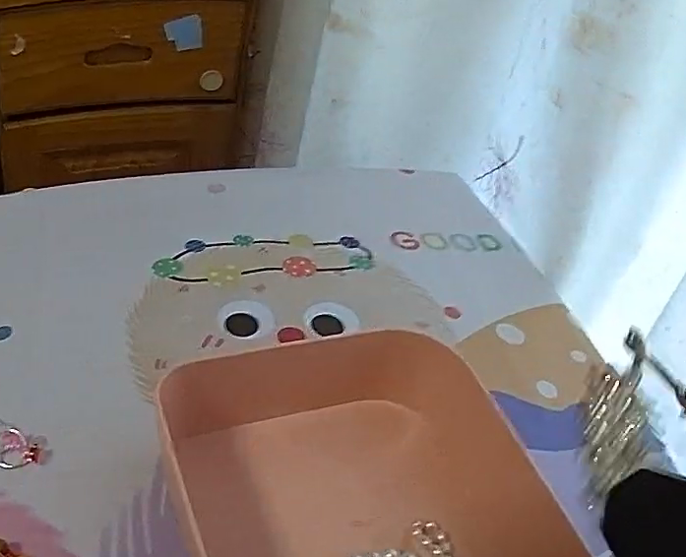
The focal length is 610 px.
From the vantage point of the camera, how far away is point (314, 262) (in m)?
0.37

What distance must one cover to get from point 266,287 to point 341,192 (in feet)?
0.42

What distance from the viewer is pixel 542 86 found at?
377 mm

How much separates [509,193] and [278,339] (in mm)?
224

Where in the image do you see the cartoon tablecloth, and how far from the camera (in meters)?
[71,292], 0.314 meters

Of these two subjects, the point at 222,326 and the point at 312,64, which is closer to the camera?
the point at 222,326

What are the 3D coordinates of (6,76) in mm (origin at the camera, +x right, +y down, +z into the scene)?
(-439, -299, 692)

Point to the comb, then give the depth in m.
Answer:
(617, 410), 0.116 m

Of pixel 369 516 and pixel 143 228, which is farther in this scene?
pixel 143 228

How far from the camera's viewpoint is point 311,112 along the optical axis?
545 millimetres

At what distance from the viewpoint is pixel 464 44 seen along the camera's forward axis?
48.5cm

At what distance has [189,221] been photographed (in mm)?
380

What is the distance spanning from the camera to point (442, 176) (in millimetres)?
497

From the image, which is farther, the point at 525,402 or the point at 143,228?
the point at 143,228

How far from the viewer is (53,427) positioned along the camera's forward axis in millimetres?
244

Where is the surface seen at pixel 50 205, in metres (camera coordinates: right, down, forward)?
(-0.195, -0.060, 0.377)

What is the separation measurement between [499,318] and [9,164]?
0.73 m

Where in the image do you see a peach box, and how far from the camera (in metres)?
(346, 410), 0.276 metres

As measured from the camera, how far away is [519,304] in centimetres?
37.5

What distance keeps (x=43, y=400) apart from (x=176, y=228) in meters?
0.15
